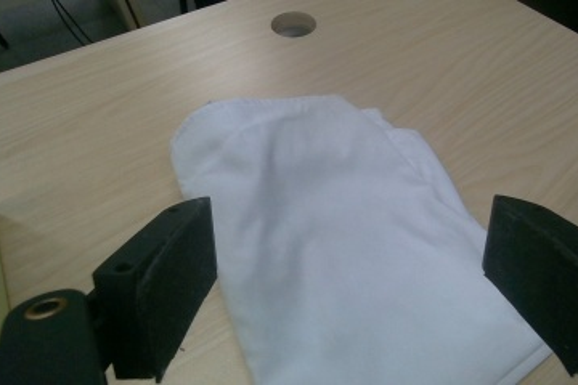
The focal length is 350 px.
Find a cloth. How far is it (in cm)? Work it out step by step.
Location: (337, 209)
Endpoints: (226, 295), (463, 205)
Size in pixels = √((463 - 226)² + (295 - 205)²) = 254 px
True size ≈ 16.4 cm
Distance = focal length · true size / size in pixels = 350 · 16.4 / 254 = 22.6 cm
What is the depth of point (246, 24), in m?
0.38
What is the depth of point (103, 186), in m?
0.26
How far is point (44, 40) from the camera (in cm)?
141.1
